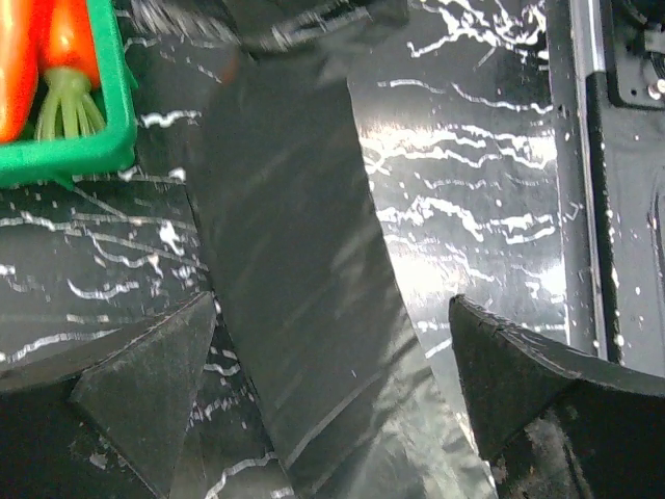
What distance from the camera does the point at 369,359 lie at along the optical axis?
0.892ft

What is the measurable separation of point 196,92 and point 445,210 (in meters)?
0.194

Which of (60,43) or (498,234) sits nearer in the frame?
(60,43)

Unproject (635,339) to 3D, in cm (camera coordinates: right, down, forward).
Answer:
(23.4, 6.7, 31.2)

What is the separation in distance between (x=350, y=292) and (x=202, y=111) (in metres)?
0.159

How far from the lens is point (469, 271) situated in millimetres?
295

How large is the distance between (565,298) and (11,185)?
385mm

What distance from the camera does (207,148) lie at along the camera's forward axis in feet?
0.887

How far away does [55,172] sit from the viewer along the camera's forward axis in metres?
0.215

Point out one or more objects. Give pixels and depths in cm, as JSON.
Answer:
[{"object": "glossy trash bag", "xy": [297, 259], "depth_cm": 27.1}]

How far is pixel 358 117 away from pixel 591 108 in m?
0.209

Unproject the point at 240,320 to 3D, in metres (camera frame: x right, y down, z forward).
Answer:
(-0.060, 0.043, 0.259)

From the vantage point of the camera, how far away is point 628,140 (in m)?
0.335

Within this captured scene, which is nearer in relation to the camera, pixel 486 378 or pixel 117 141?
pixel 486 378

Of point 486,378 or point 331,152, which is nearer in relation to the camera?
point 486,378

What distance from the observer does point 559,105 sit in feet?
1.129

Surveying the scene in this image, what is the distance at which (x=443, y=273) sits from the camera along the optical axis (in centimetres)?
29.0

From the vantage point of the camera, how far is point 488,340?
4.32 inches
